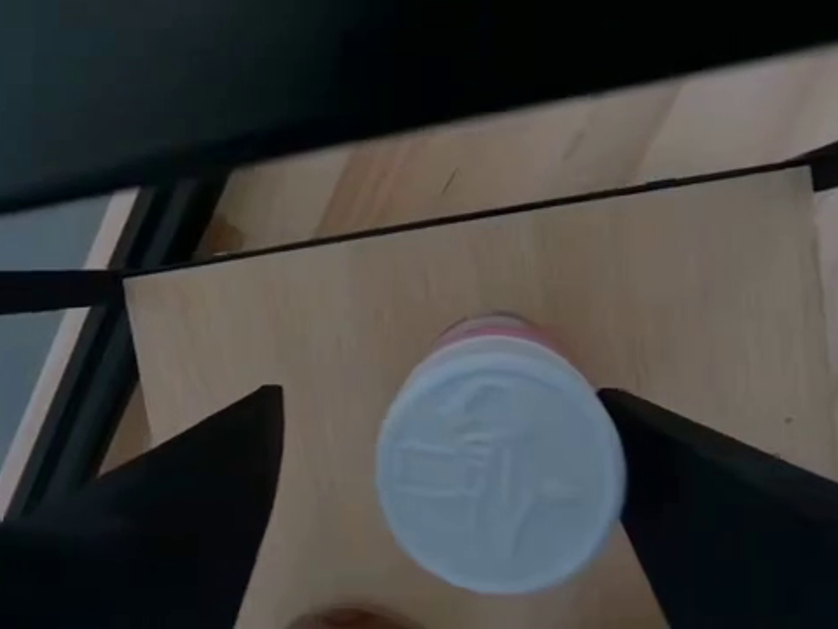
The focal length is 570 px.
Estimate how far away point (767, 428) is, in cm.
14.9
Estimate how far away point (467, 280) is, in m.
0.158
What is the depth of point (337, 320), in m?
0.165
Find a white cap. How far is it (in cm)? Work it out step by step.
Position in the image: (501, 481)
Edge pixels: (501, 338), (501, 593)
Apparent size = 593 - 338 = 255 px
Physical size ≈ 4.0 cm
Depth = focal length * physical size / apparent size = 570 * 4.0 / 255 = 8.9 cm
